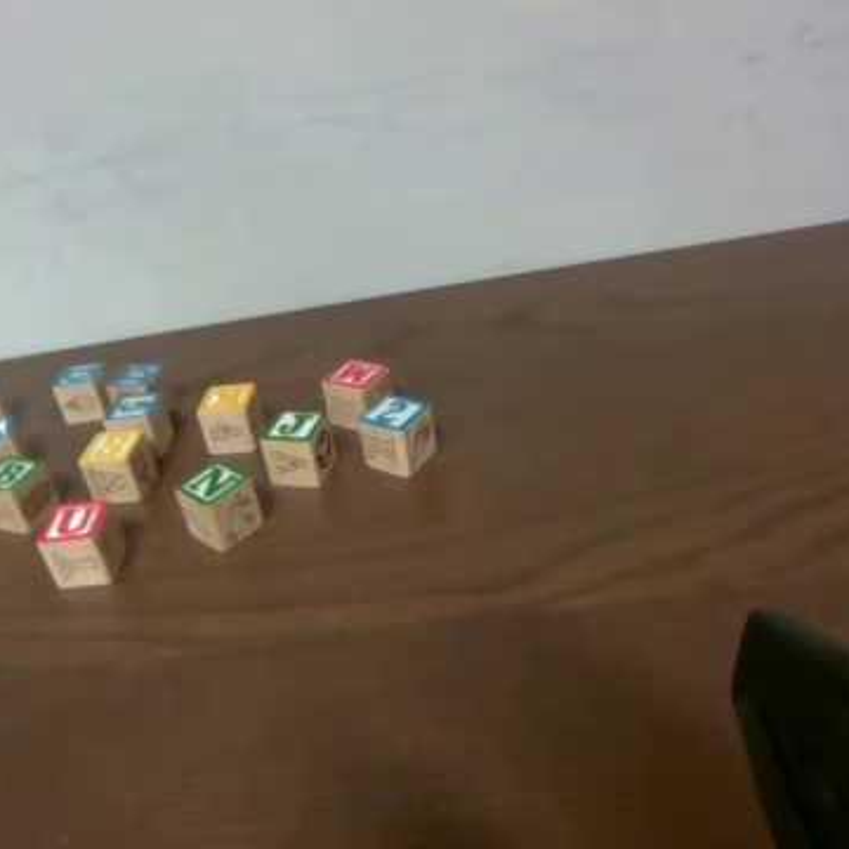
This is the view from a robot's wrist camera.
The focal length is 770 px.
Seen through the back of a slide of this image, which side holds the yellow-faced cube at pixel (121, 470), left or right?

right

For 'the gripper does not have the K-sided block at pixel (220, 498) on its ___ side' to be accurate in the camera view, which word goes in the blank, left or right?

right

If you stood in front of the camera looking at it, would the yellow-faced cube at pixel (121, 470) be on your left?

no

